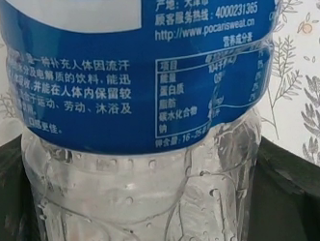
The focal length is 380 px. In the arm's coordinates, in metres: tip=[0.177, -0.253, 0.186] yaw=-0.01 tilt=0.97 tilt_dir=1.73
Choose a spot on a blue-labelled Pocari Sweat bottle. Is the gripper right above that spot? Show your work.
Blue-labelled Pocari Sweat bottle: at (131, 14)
Spot straight below the gripper: (198, 110)
Gap right in the picture ≈ 0.021 m (measured in the arm's xy plane; from this camera angle, the point appears left of the landing spot)
Gap up in the picture ≈ 0.021 m
Picture right, in the arm's axes = (cos(yaw), sin(yaw)) = (cos(-0.01), sin(-0.01)) = (1.000, -0.010)
Picture up, in the arm's axes = (-sin(yaw), cos(yaw)) = (0.010, 1.000)
Move = gap right × picture right + gap up × picture up = 0.021 × (1.000, -0.010) + 0.021 × (0.010, 1.000) = (0.021, 0.021) m
Target = tip + move = (0.177, -0.253) + (0.021, 0.021) = (0.198, -0.232) m
Length of the move = √(0.021² + 0.021²) = 0.030 m
Lined up (within 0.02 m)? 0.030 ≥ 0.02, so no
